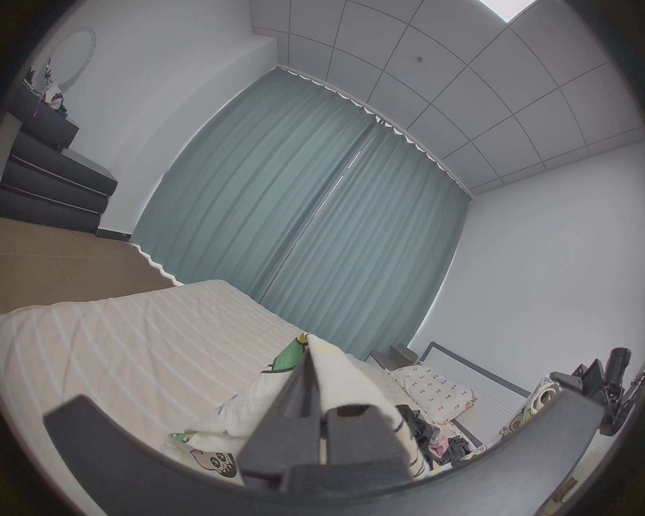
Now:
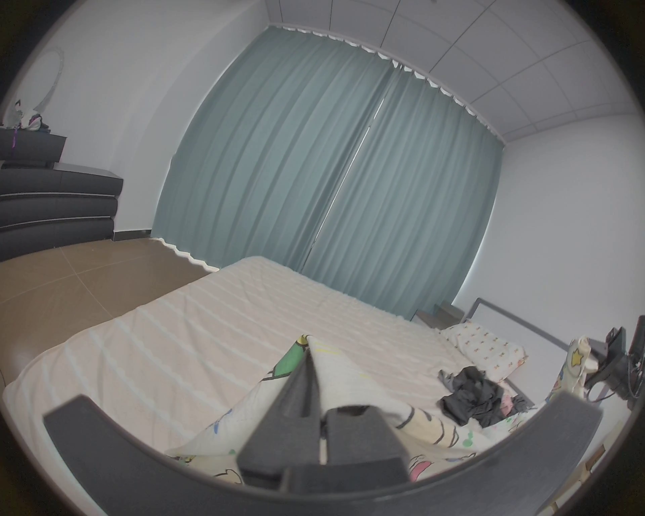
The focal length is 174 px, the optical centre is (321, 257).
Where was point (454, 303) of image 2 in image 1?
[409, 346]
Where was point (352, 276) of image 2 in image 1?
[308, 312]
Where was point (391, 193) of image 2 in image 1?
[353, 238]
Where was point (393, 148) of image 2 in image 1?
[361, 198]
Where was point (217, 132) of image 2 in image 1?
[209, 160]
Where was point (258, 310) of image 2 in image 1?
[204, 324]
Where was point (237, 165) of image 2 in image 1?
[220, 193]
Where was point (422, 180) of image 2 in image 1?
[384, 229]
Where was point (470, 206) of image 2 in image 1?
[430, 255]
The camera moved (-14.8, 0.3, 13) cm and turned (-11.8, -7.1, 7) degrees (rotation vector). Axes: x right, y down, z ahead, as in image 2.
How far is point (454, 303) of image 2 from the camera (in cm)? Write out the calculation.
Match in image 1: (409, 346)
Lens distortion: too large to triangulate
Estimated depth ≈ 160.5 cm
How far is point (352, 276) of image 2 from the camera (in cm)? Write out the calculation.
Match in image 1: (308, 312)
Lens distortion: small
Corrected for the turn = (308, 312) rotated by (11.8, 7.1, -7) degrees = (334, 274)
Shift in x = 334 − 352 = -18 px
Pixels from centre = 334 − 321 = 13 px
Depth = (focal length × move right − pixels from centre × move ahead) / shift = (174 × (-14.8) − 13 × 13) / (-18) = (-2575.2 − 169) / (-18) = -2744.2 / (-18) = 152.5 cm
